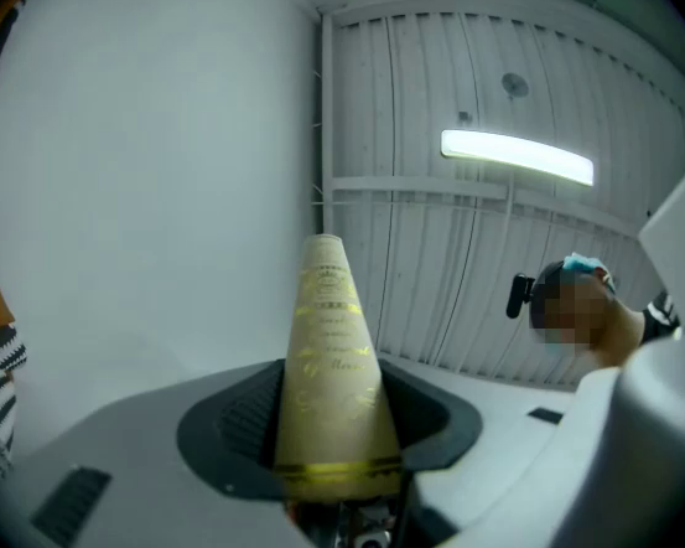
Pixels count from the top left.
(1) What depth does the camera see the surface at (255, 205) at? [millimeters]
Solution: Looking through the camera, the surface at (255, 205) is about 1062 millimeters away.
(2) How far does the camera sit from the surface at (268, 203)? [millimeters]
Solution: Looking through the camera, the surface at (268, 203) is about 1155 millimeters away.
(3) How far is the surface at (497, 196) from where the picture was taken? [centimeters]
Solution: The distance between the lens and the surface at (497, 196) is 110.2 centimeters.
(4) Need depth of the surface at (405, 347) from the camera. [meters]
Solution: The surface at (405, 347) appears at a camera distance of 1.994 meters.
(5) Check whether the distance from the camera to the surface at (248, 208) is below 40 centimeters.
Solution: No
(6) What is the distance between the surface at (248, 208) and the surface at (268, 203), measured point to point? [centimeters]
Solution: The actual distance between the surface at (248, 208) and the surface at (268, 203) is close to 17.0 centimeters.
